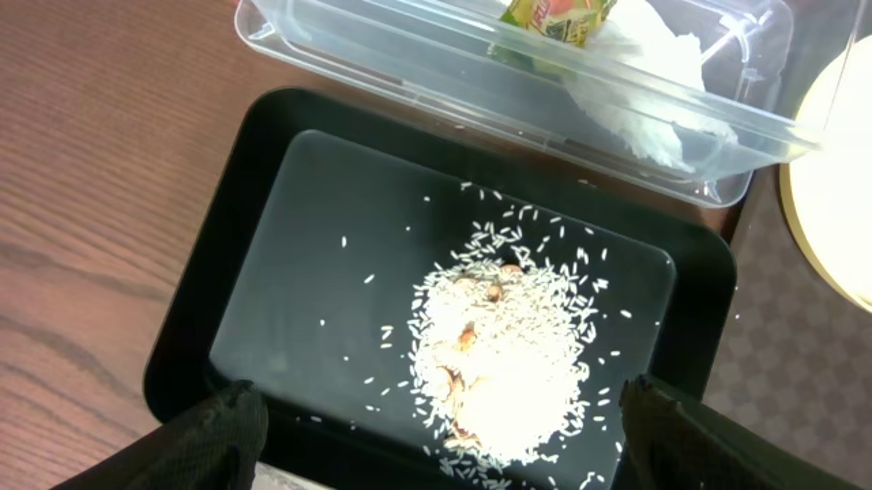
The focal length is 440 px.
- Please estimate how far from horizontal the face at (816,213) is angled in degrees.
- 12 deg
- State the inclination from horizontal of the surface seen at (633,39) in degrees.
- 12 deg
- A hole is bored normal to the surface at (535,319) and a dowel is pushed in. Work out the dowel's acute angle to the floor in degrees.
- 85 deg
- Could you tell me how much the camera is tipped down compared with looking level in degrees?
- 85 deg
